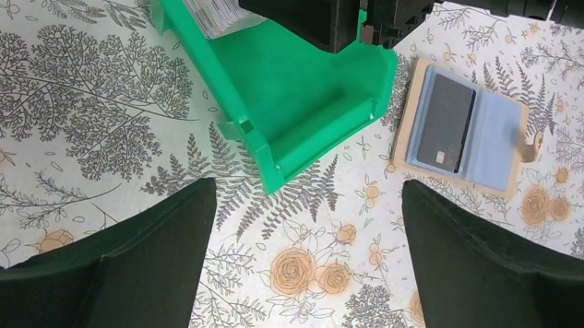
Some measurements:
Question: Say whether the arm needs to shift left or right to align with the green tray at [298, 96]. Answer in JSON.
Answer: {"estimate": "left"}

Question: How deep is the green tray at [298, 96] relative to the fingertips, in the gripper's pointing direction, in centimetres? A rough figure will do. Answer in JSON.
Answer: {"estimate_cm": 16}

